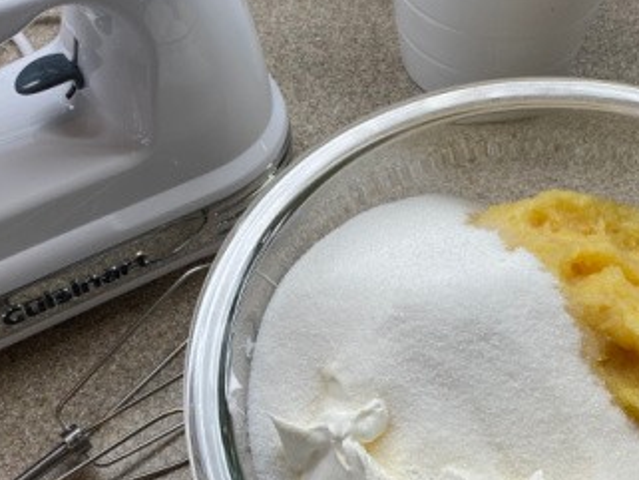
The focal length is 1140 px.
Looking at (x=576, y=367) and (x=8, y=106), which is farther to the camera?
(x=8, y=106)

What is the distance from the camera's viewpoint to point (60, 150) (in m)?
0.61

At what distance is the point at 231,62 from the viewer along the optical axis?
597 millimetres

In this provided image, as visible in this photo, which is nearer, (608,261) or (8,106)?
(608,261)

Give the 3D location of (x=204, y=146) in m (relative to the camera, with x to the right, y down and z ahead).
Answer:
(-0.06, -0.05, 0.61)

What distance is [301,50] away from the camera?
76 centimetres

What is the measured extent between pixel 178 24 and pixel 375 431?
223mm

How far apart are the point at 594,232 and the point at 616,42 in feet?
0.84

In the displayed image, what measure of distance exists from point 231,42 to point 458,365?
210mm

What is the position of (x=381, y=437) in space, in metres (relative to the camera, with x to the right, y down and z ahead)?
(0.03, 0.09, 0.49)

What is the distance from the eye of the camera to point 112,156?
0.60 metres

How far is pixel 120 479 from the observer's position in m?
0.58

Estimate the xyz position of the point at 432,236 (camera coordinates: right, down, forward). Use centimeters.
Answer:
(6, 0, 56)

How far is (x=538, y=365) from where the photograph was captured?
506 millimetres

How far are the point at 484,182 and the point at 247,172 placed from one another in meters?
0.13

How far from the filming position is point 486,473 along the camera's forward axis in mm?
489

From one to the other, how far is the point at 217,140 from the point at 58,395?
0.52 ft

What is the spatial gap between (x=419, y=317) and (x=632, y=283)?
0.34ft

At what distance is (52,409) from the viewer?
0.60 meters

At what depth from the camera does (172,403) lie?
1.98ft
